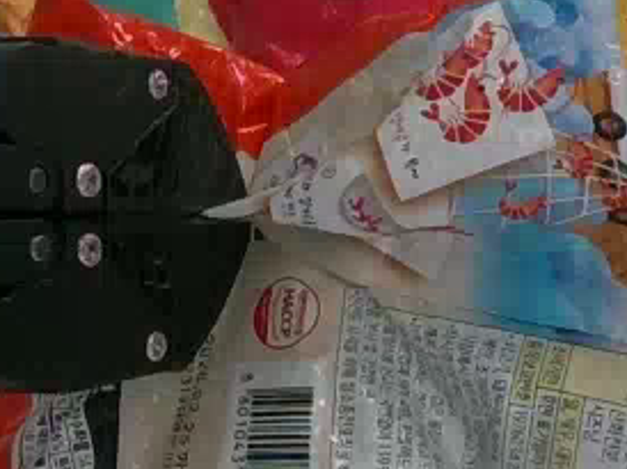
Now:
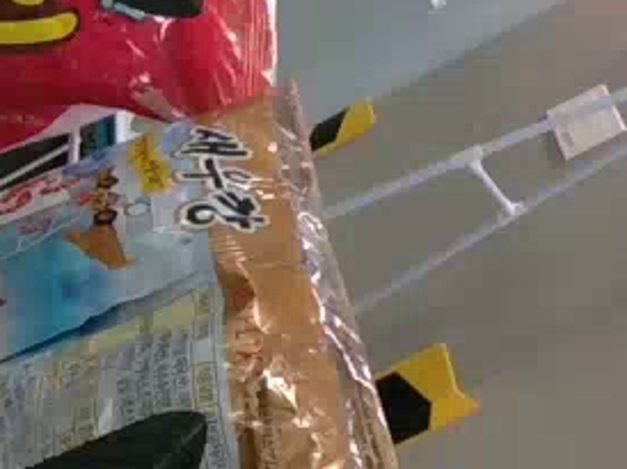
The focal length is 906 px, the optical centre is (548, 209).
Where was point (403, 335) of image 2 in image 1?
hidden
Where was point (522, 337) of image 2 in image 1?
hidden
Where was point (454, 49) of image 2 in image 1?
hidden
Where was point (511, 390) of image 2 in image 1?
hidden
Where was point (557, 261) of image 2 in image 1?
out of view
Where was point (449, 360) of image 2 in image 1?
hidden
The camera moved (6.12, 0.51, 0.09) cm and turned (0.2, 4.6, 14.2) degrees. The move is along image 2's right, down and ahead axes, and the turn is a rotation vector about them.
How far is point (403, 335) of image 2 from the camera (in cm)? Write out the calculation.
Match in image 1: hidden, so can't triangulate
Estimated depth: about 149.9 cm
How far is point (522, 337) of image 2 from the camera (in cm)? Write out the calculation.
Match in image 1: hidden, so can't triangulate
Estimated depth: about 141.7 cm
